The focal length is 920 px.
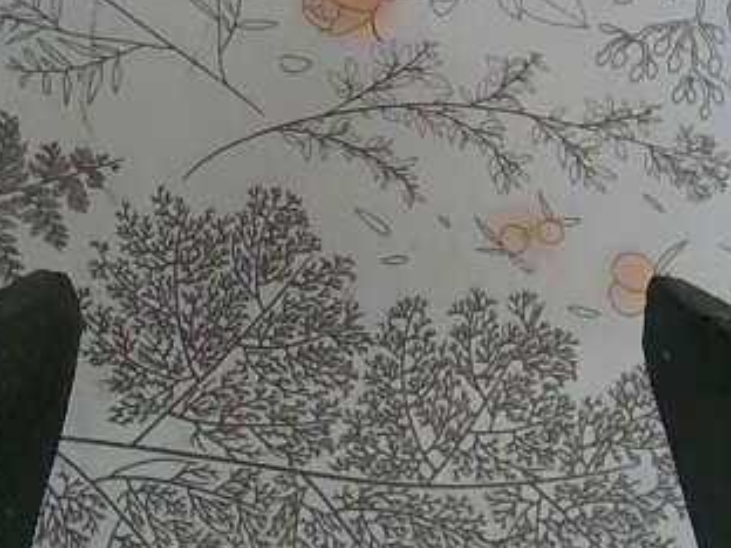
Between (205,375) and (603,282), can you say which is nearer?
(205,375)

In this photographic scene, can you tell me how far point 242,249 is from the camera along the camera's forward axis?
0.640ft

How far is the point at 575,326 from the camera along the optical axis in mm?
212

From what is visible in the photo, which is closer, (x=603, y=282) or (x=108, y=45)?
(x=108, y=45)

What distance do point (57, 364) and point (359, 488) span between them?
0.079 metres

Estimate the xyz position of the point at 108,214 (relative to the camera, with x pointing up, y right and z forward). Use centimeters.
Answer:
(1.2, -5.3, 18.9)

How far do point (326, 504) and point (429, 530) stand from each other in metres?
0.023

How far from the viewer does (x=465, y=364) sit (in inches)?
8.07

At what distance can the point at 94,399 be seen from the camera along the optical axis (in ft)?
0.609

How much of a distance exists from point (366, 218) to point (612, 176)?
0.202ft

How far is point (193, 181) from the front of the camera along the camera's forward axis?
0.635 ft

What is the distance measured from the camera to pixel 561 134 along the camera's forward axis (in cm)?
21.5

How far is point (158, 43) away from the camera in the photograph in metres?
0.194

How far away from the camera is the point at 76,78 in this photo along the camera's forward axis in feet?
0.621

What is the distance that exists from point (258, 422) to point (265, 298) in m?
0.026

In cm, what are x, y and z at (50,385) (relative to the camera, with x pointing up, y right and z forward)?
(-1.6, -4.7, 13.7)

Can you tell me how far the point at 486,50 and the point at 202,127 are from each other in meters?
0.069

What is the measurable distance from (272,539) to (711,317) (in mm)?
106

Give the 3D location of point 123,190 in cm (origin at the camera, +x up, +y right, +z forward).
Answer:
(1.7, -5.1, 19.0)

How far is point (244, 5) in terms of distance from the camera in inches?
7.84

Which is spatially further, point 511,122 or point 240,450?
point 511,122
